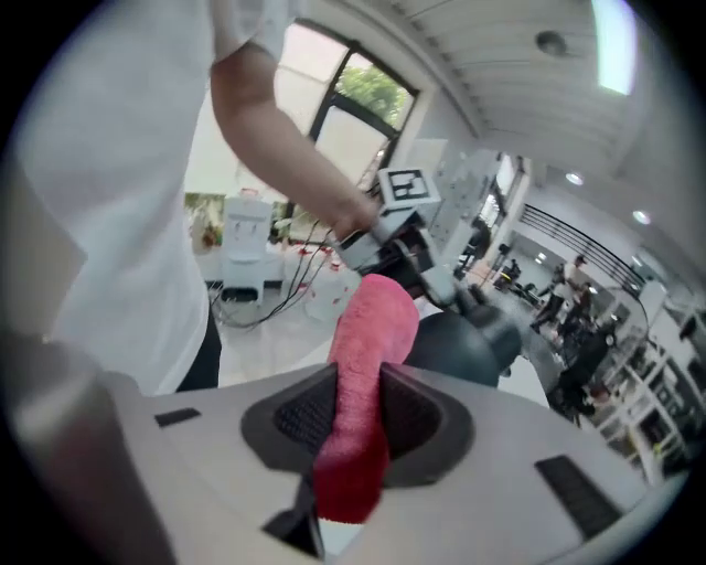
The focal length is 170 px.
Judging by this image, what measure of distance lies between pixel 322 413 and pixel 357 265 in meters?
0.166

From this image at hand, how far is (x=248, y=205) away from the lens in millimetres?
882

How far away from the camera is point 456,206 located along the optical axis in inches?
67.24

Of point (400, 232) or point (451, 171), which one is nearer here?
point (400, 232)

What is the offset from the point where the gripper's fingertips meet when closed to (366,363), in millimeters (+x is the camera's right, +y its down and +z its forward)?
(11, -3, -13)

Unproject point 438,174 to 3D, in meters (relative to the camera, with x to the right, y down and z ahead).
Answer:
(0.740, -0.987, 1.320)

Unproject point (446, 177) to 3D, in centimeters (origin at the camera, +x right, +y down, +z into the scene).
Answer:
(85.6, -101.9, 137.9)

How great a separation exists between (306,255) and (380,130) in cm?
162.6

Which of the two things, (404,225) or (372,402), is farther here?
(404,225)

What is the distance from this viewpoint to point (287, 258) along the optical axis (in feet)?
4.577

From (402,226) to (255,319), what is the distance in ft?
4.662

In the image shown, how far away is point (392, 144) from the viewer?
1.618 m

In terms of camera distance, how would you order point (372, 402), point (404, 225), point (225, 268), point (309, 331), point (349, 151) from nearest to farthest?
1. point (372, 402)
2. point (404, 225)
3. point (225, 268)
4. point (309, 331)
5. point (349, 151)

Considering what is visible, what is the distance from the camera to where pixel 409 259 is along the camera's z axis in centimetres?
20.1

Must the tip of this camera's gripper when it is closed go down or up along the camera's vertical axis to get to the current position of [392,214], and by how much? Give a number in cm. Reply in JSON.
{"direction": "up", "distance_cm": 13.0}

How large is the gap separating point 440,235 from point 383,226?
197.9cm

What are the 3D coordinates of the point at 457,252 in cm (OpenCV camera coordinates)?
(148.0, -42.6, 229.0)

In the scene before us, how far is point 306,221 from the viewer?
1.821 m

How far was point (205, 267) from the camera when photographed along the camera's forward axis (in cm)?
117.0

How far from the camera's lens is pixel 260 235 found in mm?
1024

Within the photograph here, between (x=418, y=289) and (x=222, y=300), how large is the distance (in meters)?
1.374

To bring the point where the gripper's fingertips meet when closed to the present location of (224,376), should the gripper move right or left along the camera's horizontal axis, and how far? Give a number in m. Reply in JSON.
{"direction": "left", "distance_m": 0.893}

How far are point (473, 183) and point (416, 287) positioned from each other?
7.538ft

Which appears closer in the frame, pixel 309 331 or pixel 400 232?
pixel 400 232

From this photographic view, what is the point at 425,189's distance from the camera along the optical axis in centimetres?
18.3

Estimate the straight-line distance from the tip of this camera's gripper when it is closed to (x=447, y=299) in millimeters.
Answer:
154

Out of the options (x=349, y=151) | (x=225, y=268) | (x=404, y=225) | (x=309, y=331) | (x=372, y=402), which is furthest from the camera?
(x=349, y=151)
